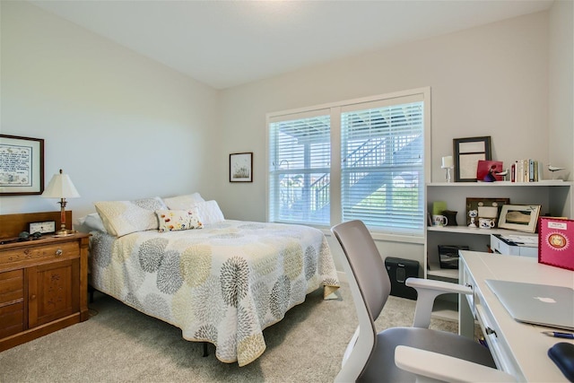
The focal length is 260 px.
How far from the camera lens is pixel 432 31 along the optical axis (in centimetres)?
261

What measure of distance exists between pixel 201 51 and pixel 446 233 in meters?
3.38

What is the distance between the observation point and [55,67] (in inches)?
94.3

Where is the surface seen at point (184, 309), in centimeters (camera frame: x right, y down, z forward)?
(-70, 81, 176)

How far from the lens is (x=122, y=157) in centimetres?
293

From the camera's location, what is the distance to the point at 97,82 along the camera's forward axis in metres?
2.71

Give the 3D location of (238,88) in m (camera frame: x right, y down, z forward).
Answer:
(-0.76, -1.61, 3.99)

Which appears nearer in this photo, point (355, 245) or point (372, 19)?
point (355, 245)

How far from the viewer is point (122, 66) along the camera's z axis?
2.93 m

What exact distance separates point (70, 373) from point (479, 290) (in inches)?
90.3

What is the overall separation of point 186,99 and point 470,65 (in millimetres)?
3457

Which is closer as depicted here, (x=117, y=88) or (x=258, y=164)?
(x=117, y=88)

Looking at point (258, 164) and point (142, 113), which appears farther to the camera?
point (258, 164)

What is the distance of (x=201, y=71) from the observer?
139 inches

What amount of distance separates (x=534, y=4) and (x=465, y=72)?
0.64 m

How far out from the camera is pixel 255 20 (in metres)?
2.43

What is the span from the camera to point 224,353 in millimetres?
1504

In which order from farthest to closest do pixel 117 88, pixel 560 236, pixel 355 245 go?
pixel 117 88
pixel 560 236
pixel 355 245

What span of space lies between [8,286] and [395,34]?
3.94 metres

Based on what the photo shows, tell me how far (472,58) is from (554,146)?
1.09 metres

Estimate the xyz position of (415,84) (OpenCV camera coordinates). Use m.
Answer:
(1.39, -1.15, 2.77)

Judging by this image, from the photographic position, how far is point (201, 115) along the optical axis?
3.91 metres

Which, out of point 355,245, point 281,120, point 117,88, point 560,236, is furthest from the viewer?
point 281,120
